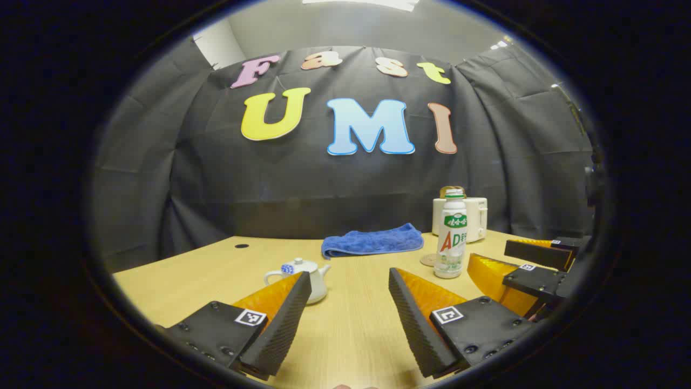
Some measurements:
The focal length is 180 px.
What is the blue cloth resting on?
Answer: The blue cloth is resting on the light wooden table.
100 cm: is the spot at (378,267) farther than that from the camera? Reply YES or NO.
Answer: NO.
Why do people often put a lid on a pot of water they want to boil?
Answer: A lid keeps the heat and steam in, so the water boils faster.
What's the distance from my viewpoint to the teapot at pixel (317,289)? (Unit: cm) Round it. Just the number.
Answer: 26
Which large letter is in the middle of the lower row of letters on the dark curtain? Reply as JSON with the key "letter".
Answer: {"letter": "M"}
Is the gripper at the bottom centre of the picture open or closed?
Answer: It is open.
